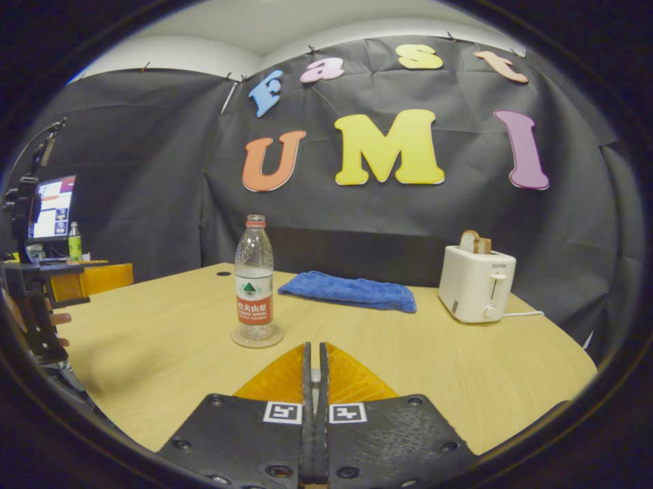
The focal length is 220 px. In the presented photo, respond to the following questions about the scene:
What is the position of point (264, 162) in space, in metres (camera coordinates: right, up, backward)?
(-0.265, 0.407, -0.859)

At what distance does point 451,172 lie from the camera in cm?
54.4

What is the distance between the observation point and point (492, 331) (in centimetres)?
32.1

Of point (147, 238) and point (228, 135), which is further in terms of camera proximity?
point (228, 135)

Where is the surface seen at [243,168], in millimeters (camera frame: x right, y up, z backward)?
(-383, 406, -910)

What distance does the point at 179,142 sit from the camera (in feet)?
2.61

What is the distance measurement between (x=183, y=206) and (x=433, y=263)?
1.09 meters

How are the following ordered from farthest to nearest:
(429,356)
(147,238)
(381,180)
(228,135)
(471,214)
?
(228,135) → (147,238) → (381,180) → (471,214) → (429,356)

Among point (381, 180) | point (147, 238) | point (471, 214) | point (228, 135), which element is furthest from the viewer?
point (228, 135)

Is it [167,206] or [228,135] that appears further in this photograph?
[228,135]

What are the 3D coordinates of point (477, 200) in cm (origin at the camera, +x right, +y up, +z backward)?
(44.5, 15.1, -51.4)

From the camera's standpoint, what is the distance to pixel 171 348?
0.824 ft

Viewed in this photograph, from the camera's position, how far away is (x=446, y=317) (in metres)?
0.42

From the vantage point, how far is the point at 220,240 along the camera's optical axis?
96.2cm

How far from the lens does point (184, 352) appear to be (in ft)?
0.82

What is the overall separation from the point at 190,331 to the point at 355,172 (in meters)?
0.69

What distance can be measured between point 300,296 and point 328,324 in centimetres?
17.7

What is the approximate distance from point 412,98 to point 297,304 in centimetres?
85.7

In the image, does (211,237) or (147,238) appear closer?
(147,238)

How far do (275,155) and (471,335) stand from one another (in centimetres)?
95.4

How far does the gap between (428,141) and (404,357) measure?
672 mm

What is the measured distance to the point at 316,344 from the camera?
1.092 ft

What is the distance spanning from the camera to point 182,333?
0.31 meters
